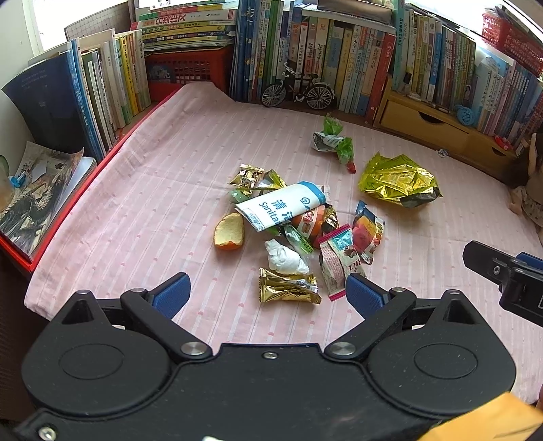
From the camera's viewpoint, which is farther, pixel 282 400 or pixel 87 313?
pixel 87 313

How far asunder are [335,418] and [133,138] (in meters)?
0.492

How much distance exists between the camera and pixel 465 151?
1.649ft

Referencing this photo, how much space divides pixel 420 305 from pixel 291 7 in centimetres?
57.0

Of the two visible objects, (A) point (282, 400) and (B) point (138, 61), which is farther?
(B) point (138, 61)

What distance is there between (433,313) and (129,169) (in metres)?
0.463

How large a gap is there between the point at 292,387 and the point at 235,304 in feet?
0.855

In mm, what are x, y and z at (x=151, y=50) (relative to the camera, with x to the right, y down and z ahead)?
(-294, -406, 481)

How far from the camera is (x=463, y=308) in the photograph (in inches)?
2.82

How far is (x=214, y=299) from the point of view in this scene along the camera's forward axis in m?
0.296

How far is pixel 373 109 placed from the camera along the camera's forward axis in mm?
530

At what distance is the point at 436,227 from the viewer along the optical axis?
1.239 ft

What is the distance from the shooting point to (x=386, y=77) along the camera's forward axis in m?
0.462

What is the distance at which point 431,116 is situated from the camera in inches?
19.17

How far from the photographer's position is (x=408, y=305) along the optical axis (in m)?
0.079

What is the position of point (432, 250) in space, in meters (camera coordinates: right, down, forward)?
(0.265, 0.060, 0.351)

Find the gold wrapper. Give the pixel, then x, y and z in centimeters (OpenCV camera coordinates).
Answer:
(288, 289), at (2.2, 9.1, 29.4)

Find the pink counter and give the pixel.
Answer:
[135,203]

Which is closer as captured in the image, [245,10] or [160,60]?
[245,10]
